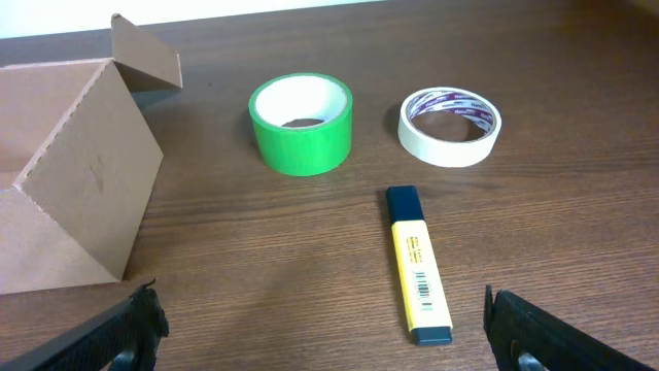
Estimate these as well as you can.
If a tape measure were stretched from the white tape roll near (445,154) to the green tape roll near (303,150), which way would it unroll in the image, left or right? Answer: left
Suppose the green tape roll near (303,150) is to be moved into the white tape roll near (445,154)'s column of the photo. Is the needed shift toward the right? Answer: yes
